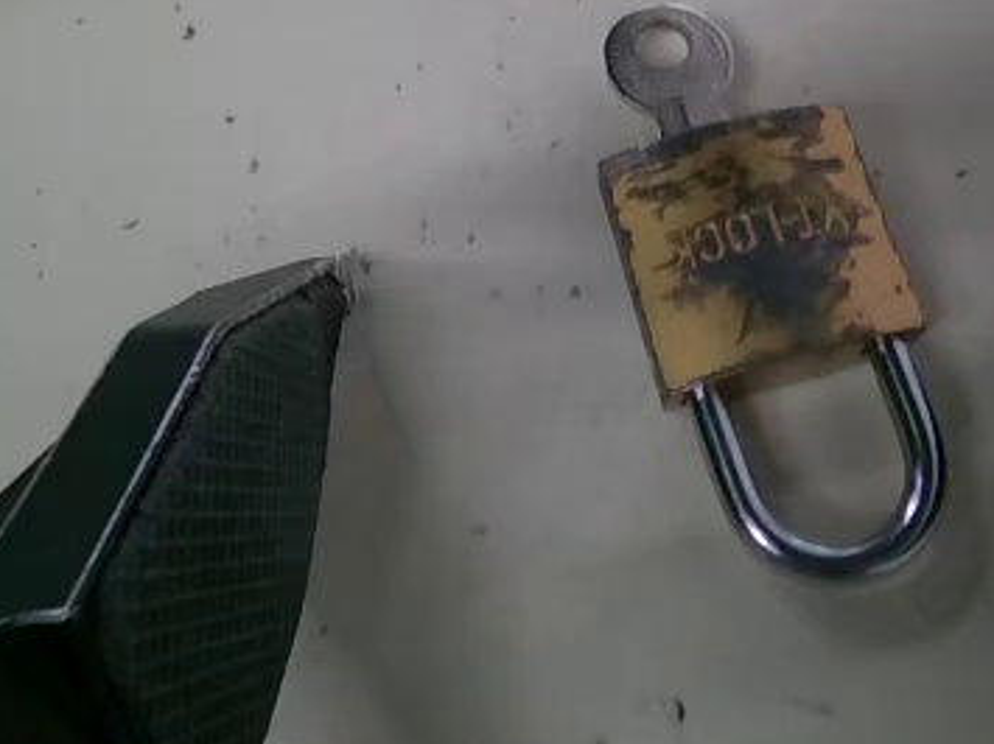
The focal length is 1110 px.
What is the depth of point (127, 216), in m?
0.111
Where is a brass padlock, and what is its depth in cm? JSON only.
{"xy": [757, 247], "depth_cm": 9.5}
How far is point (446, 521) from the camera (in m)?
0.099
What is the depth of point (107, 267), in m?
0.110
